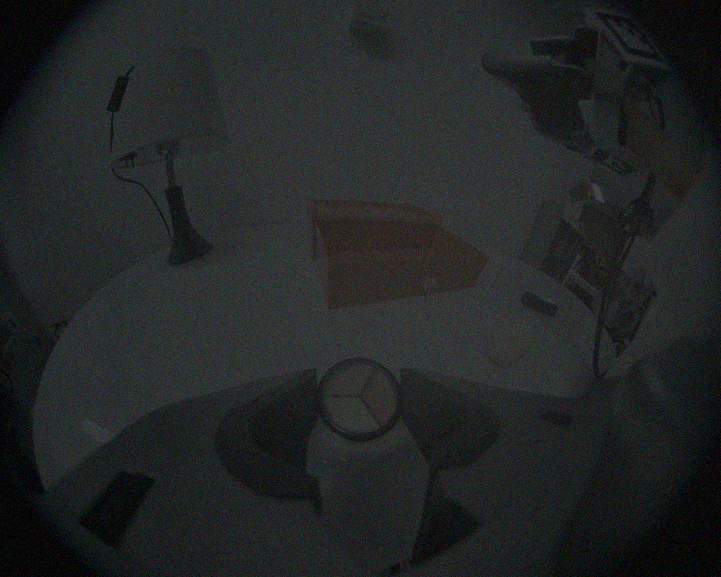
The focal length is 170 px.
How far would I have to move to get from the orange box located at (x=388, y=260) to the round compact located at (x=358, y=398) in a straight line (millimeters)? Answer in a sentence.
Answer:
As the crow flies, the orange box located at (x=388, y=260) to the round compact located at (x=358, y=398) is 122 millimetres.
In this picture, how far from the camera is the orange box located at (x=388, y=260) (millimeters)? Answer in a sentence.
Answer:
The distance from the camera to the orange box located at (x=388, y=260) is 163 millimetres.
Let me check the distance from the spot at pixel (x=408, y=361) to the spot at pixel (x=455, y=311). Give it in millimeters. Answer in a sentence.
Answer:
The spot at pixel (x=408, y=361) and the spot at pixel (x=455, y=311) are 104 millimetres apart.
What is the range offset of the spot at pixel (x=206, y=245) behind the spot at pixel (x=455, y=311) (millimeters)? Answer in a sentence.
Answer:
The depth gap between the spot at pixel (x=455, y=311) and the farther spot at pixel (x=206, y=245) is 68 millimetres.
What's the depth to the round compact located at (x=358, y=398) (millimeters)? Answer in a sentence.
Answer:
From the viewpoint of this photo, the round compact located at (x=358, y=398) is 82 millimetres away.
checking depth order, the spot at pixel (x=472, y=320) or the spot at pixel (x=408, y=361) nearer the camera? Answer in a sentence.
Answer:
Between the spot at pixel (x=472, y=320) and the spot at pixel (x=408, y=361), the one that comes first in depth is the spot at pixel (x=408, y=361).
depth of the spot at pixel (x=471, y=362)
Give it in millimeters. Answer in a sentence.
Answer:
The camera sees the spot at pixel (x=471, y=362) at a depth of 139 millimetres.
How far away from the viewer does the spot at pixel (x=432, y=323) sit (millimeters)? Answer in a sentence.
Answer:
The spot at pixel (x=432, y=323) lies at roughly 178 millimetres from the camera.
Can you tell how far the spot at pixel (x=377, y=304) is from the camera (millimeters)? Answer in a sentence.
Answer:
The distance between the lens and the spot at pixel (x=377, y=304) is 195 millimetres.
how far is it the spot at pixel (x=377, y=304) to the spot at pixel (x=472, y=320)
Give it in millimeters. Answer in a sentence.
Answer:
The 3D distance between the spot at pixel (x=377, y=304) and the spot at pixel (x=472, y=320) comes to 121 millimetres.
